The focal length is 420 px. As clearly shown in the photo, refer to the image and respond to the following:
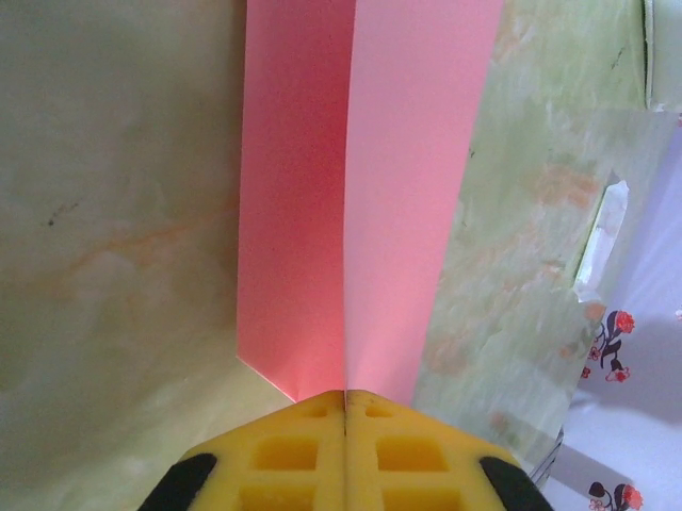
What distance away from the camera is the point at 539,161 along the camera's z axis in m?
0.215

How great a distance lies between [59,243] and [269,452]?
50mm

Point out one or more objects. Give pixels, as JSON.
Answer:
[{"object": "paper", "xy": [361, 192]}]

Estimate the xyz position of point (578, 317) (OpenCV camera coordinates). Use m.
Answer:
(0.246, 0.065, 0.431)

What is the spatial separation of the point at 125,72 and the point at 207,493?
6.5 centimetres

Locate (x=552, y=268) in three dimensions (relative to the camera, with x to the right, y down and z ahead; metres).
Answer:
(0.152, 0.010, 0.298)

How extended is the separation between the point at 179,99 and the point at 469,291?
0.159m

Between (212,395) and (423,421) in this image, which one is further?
(212,395)

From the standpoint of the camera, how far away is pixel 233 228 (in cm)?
9.2

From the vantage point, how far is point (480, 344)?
0.232 metres

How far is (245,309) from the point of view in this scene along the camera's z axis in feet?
0.317

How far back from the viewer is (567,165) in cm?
25.1

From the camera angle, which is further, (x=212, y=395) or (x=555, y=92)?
(x=555, y=92)

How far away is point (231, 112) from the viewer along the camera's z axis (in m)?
0.083

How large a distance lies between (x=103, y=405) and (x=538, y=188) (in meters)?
0.221

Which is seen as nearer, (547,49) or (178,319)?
(178,319)

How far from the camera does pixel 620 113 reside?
1.011 ft

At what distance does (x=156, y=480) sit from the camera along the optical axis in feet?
0.319
